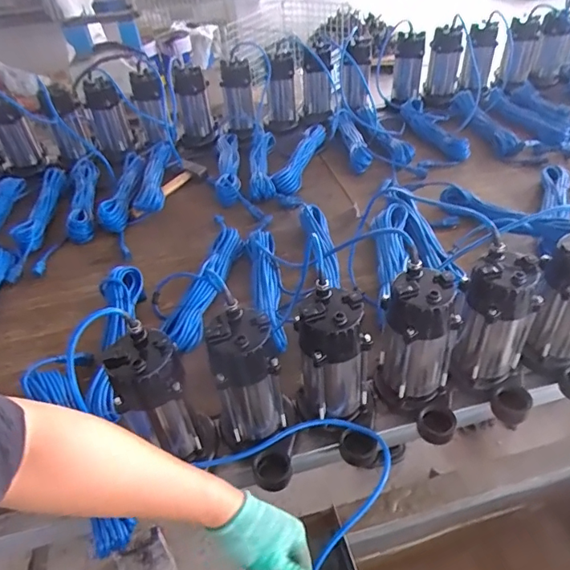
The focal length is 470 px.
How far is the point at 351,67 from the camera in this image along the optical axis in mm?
1419

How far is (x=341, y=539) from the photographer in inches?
23.51

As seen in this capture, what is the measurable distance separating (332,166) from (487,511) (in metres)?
0.94

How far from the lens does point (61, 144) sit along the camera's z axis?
4.286 ft

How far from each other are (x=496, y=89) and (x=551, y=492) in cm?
123.4

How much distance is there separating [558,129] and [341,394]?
3.596 ft

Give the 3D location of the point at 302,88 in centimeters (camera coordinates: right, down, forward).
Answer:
(5.3, -59.8, 144.5)

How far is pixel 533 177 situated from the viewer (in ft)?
4.31

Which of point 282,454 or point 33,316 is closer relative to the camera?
point 282,454

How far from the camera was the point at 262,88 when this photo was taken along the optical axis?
4.555ft

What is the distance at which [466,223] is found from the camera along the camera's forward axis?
1103 millimetres

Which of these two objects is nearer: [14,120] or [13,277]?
[13,277]

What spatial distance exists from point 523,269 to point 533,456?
282 millimetres

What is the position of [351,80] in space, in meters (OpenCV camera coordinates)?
(0.203, -0.625, 1.451)

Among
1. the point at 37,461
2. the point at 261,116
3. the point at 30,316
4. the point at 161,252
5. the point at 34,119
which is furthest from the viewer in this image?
the point at 261,116

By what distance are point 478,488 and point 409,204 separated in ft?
2.01

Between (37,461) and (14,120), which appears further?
(14,120)

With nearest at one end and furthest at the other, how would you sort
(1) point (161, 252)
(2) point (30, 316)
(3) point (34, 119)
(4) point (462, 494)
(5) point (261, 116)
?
(4) point (462, 494)
(2) point (30, 316)
(1) point (161, 252)
(3) point (34, 119)
(5) point (261, 116)

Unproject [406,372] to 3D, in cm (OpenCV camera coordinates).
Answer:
(19.2, 13.9, 75.0)

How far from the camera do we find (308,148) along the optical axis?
139.2 cm

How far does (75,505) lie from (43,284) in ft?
2.50

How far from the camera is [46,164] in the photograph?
4.463ft

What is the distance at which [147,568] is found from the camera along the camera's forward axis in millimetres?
1315
